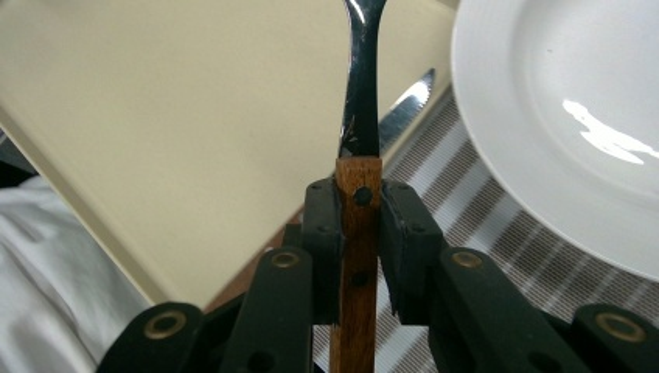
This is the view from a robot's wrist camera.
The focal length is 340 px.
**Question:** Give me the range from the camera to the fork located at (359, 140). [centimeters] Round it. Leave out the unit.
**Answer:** 9

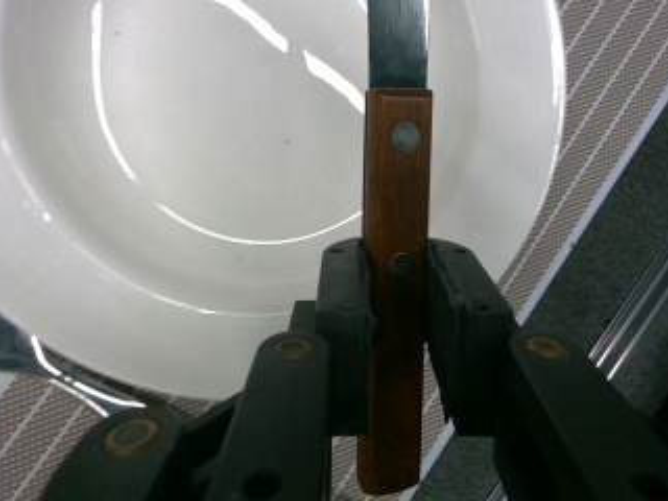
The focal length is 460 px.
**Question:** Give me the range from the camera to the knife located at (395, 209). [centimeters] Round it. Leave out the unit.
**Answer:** 8

